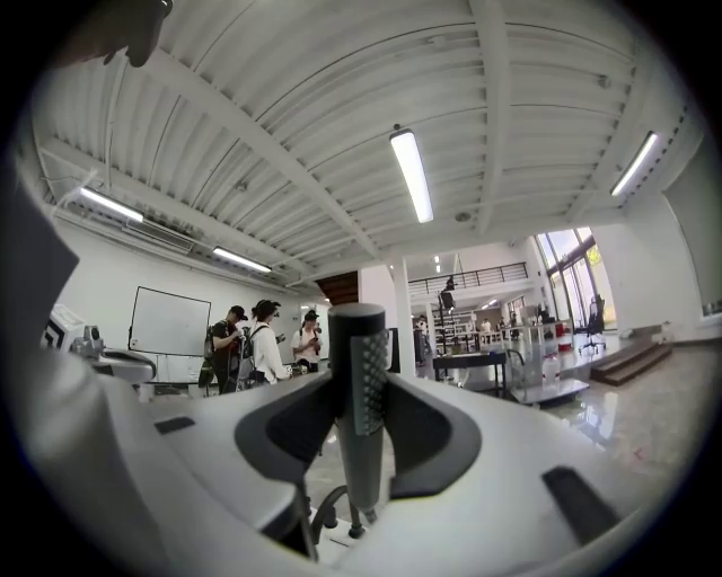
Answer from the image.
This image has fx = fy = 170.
Give me the depth of pixel (441, 363). Measure in feet. Digits only.
Answer: 6.8
Give me the direct distance from pixel (456, 174) to pixel (288, 135). Measure in feet. Digits only.
Answer: 5.9
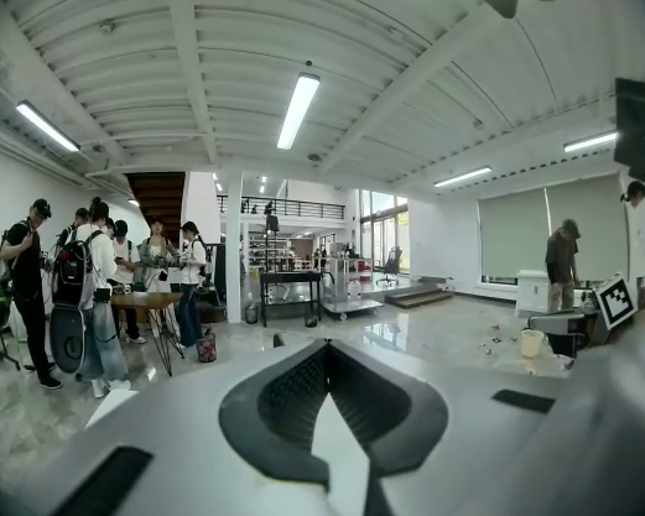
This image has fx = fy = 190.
Give me the depth of pixel (250, 108). Measure in feet. Digits only.
Answer: 5.8
Give me the direct distance from pixel (233, 188) to pixel (329, 312). Measure in feet. Digits only.
Answer: 9.5
